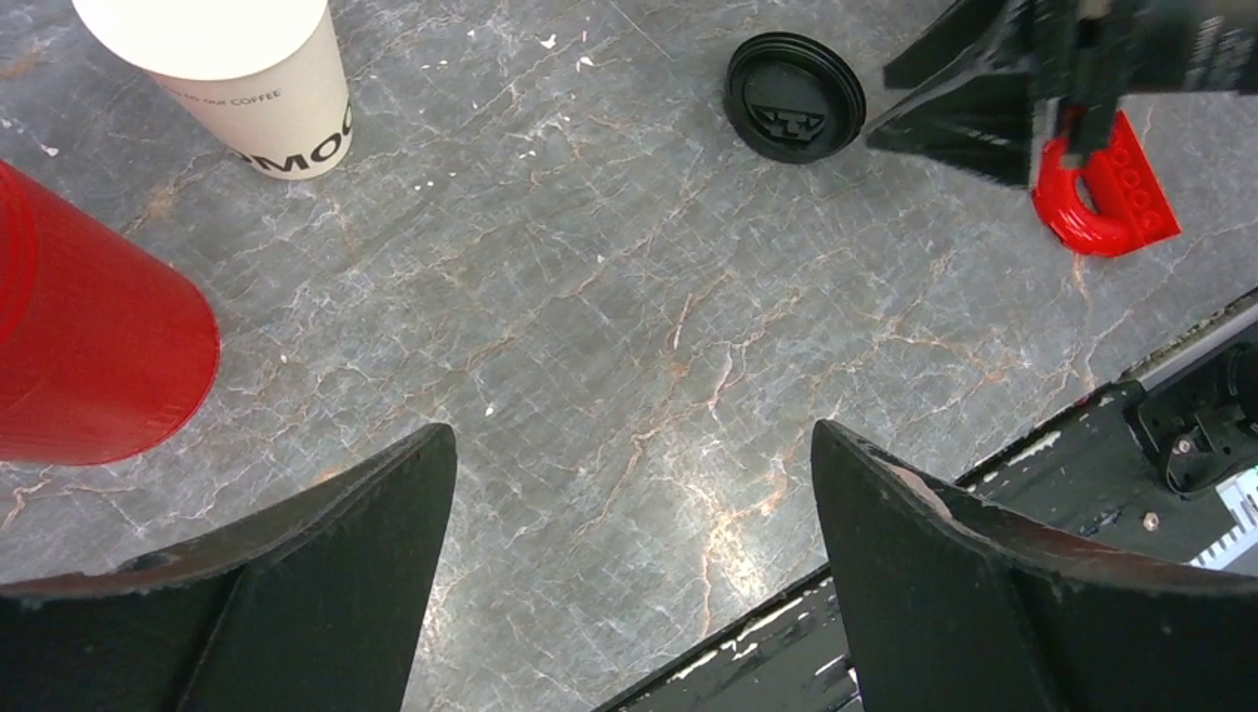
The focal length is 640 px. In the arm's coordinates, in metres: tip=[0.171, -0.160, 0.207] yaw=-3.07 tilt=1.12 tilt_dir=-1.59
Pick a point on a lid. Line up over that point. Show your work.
Lid: at (792, 88)
Going straight down, the gripper lands at: (563, 477)
Error right in the picture ≈ 0.141 m
Error up in the picture ≈ 0.249 m
Picture right, in the arm's axes = (cos(yaw), sin(yaw)) = (cos(-3.07), sin(-3.07)) = (-0.997, -0.072)
Picture up, in the arm's axes = (-sin(yaw), cos(yaw)) = (0.072, -0.997)
Move = error right * picture right + error up * picture up = 0.141 * (-0.997, -0.072) + 0.249 * (0.072, -0.997) = (-0.123, -0.258) m
Goal = tip + move = (0.171, -0.160) + (-0.123, -0.258) = (0.048, -0.418) m
Length of the move = sqrt((-0.123)^2 + (-0.258)^2) = 0.286 m
Lined up to begin with (within 0.02 m)? 0.286 >= 0.02, so no
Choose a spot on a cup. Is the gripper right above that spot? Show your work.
Cup: at (242, 55)
Going straight down, the gripper lands at: (563, 477)
Error right in the picture ≈ -0.135 m
Error up in the picture ≈ 0.151 m
Picture right, in the arm's axes = (cos(yaw), sin(yaw)) = (cos(-3.07), sin(-3.07)) = (-0.997, -0.072)
Picture up, in the arm's axes = (-sin(yaw), cos(yaw)) = (0.072, -0.997)
Move = error right * picture right + error up * picture up = -0.135 * (-0.997, -0.072) + 0.151 * (0.072, -0.997) = (0.145, -0.141) m
Goal = tip + move = (0.171, -0.160) + (0.145, -0.141) = (0.316, -0.301) m
Length of the move = sqrt(0.145^2 + (-0.141)^2) = 0.202 m
Lined up (within 0.02 m)? 0.202 >= 0.02, so no
